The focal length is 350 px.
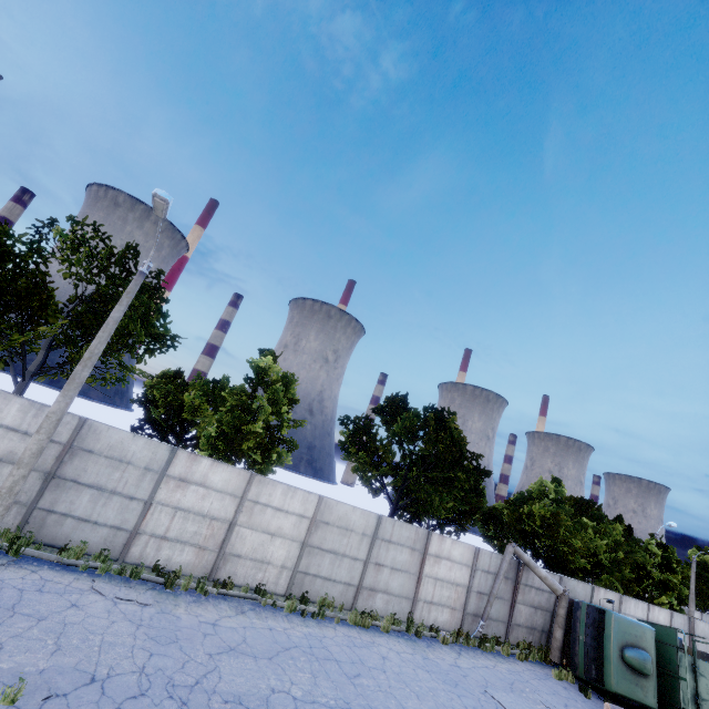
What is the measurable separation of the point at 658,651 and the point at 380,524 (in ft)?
42.8

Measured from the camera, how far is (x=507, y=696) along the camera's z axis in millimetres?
11781

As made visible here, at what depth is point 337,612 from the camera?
44.7 feet

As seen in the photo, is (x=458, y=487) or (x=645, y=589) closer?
(x=458, y=487)

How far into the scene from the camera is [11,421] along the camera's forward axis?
34.8 ft

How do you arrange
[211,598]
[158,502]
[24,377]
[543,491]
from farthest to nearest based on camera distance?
[543,491] > [24,377] > [158,502] > [211,598]

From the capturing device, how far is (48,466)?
1082 cm

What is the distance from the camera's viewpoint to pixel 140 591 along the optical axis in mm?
10055

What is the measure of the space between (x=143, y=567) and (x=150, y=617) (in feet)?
6.80

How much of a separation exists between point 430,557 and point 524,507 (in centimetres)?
1095

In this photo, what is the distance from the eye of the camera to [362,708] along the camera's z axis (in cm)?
857

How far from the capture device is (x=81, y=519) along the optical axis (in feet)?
36.1

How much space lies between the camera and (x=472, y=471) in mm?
18812

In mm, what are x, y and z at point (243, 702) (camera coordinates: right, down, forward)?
(-2311, 7233, 7359)

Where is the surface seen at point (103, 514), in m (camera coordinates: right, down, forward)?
(-7.96, 5.08, 11.25)

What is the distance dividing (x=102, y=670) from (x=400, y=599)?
11.6 metres

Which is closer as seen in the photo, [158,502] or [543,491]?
[158,502]

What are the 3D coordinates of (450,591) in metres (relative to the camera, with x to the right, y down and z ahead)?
(4.39, 10.83, 16.23)

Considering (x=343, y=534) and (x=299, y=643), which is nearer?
(x=299, y=643)

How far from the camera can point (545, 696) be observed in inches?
508

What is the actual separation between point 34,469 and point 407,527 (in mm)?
13765

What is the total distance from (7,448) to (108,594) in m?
5.31

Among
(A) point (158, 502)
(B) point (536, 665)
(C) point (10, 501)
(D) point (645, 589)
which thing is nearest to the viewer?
(C) point (10, 501)
